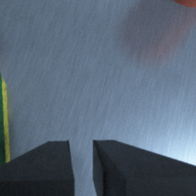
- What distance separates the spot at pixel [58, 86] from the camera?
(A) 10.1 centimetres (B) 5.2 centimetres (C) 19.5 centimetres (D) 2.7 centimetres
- C
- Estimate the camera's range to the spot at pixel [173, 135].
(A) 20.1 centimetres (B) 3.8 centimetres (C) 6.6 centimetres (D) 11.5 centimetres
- A
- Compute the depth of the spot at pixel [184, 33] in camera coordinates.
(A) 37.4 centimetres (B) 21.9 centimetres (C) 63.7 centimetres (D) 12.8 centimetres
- B
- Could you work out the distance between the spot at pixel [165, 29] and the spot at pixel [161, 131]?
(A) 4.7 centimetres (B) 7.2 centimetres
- B
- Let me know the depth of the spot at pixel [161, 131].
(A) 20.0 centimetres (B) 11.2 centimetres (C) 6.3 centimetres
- A
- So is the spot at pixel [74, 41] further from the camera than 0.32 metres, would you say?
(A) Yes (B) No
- B
